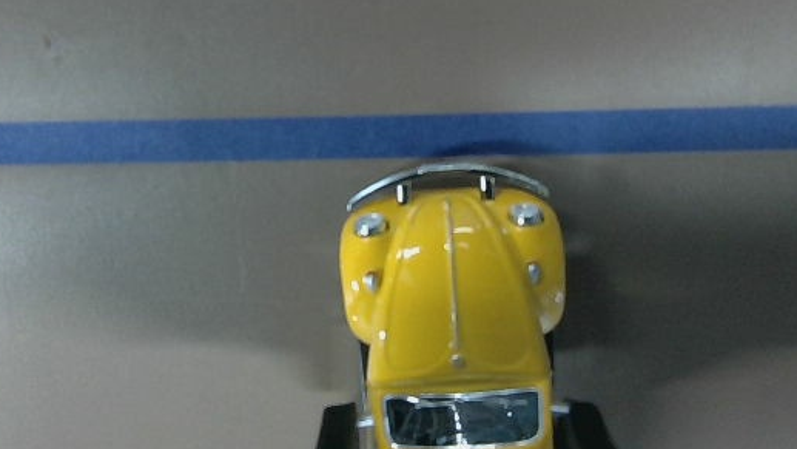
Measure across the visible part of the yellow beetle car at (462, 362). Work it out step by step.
Physical size ≈ 3.5 cm
Edge pixels: (366, 362), (549, 362)
Size in pixels = 549 − 366 = 183 px
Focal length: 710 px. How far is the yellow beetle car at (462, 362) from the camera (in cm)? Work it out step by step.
Depth = focal length × physical size / size in pixels = 710 × 3.5 / 183 = 13.6 cm
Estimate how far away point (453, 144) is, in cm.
16.6
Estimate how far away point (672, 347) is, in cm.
17.6
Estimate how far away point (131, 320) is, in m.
0.180
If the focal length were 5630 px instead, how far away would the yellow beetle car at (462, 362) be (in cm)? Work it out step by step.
Depth = focal length × physical size / size in pixels = 5630 × 3.5 / 183 = 107.7 cm
